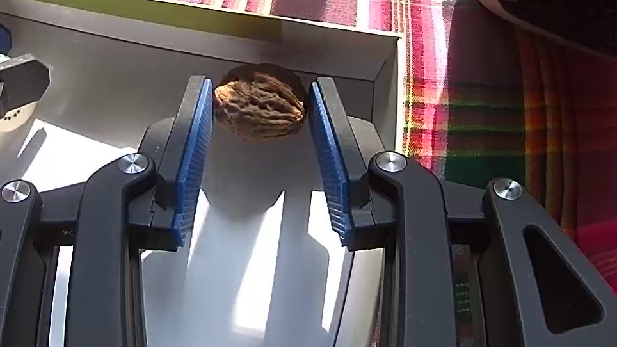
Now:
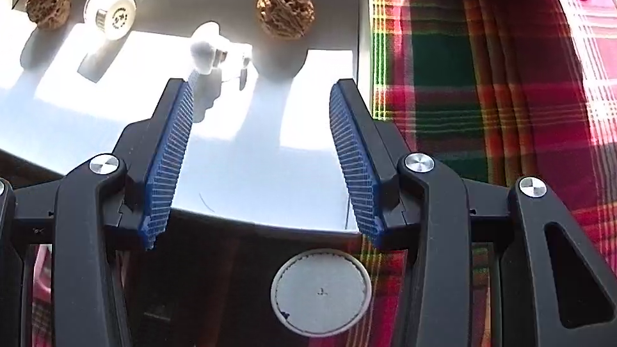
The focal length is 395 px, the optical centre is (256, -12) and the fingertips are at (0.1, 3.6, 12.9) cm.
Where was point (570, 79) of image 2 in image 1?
out of view
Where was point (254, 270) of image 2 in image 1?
out of view
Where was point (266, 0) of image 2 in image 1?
[230, 94]
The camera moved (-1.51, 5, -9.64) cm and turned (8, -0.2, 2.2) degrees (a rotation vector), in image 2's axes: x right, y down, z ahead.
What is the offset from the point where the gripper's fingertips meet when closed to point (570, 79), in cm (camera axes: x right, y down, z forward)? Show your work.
In image 1: out of view, so can't triangulate
Depth ≈ 17.3 cm
Right of the camera ≈ 18.5 cm
Down from the camera ≈ 5.3 cm
Offset = (right, down, depth) - fingertips = (18.5, 5.3, 17.3) - (0.1, 3.6, 12.9) = (18.4, 1.7, 4.4) cm
Between the fingers? no
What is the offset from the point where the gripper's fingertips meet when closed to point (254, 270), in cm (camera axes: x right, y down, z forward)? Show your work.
In image 1: out of view, so can't triangulate
Depth ≈ 13.4 cm
Right of the camera ≈ -0.1 cm
Down from the camera ≈ 11.7 cm
Offset = (right, down, depth) - fingertips = (-0.1, 11.7, 13.4) - (0.1, 3.6, 12.9) = (-0.2, 8.1, 0.5) cm
Between the fingers? no
